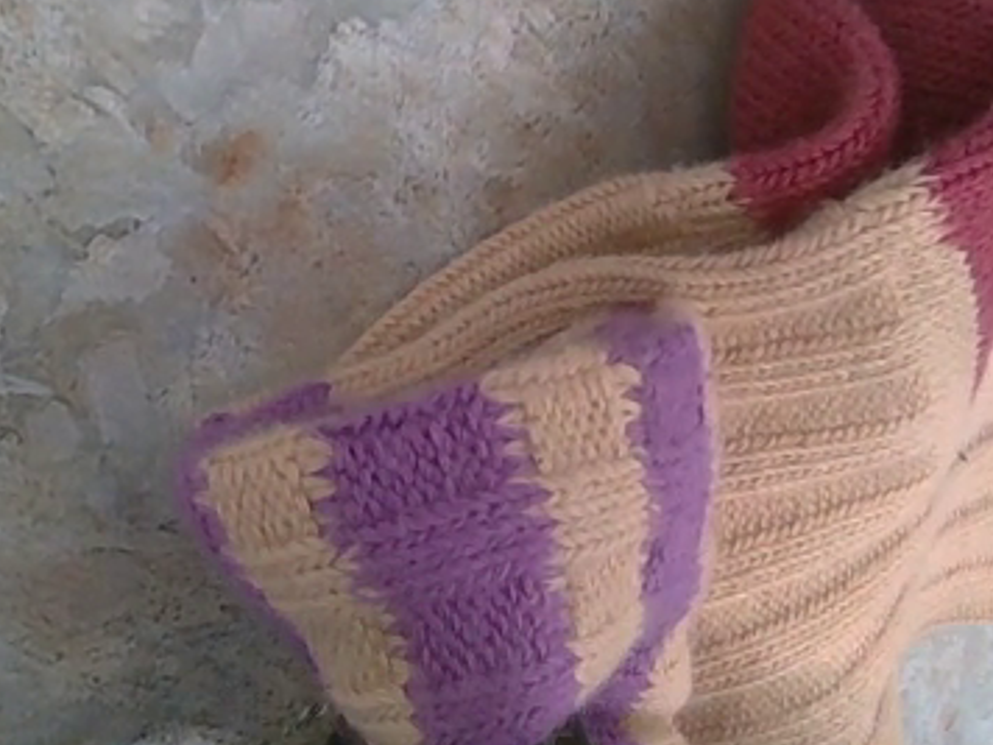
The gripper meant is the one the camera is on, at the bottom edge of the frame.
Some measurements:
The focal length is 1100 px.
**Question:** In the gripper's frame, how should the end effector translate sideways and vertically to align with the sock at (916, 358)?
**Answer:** Right: 0.043 m, up: 0.027 m.

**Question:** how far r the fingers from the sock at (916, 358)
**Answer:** Roughly 0.054 m.

